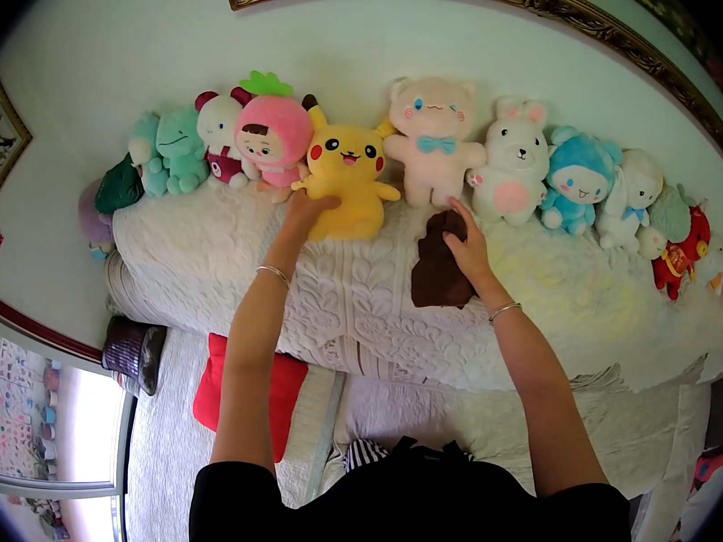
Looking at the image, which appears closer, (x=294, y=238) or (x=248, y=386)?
(x=248, y=386)

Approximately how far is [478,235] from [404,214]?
0.161 meters

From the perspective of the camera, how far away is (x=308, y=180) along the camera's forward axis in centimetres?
46.9

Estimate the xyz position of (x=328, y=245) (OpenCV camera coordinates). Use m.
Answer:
(-0.065, -0.050, 0.548)

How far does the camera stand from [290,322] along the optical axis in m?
0.665

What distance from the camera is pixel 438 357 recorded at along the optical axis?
2.146ft

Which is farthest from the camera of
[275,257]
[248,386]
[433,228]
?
[433,228]

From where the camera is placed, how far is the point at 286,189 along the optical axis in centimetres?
54.2

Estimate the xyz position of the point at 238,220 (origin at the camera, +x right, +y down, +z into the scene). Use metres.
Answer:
(-0.263, -0.109, 0.548)

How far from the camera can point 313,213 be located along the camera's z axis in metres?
0.445

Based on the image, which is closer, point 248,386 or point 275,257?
point 248,386

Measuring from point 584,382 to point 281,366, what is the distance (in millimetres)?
998

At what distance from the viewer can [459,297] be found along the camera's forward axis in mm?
488

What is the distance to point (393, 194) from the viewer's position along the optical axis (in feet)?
1.609

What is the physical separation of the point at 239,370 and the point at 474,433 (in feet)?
2.772

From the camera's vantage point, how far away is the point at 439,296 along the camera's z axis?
499 mm

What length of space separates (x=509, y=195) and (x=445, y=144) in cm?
15.5

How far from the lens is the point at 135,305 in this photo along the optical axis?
0.849 meters

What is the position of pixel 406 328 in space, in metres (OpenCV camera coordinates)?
(0.103, 0.132, 0.621)

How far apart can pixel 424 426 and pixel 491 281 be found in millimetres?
633

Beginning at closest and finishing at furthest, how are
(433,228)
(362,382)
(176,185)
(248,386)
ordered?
(248,386), (433,228), (176,185), (362,382)

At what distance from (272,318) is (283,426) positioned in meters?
0.585
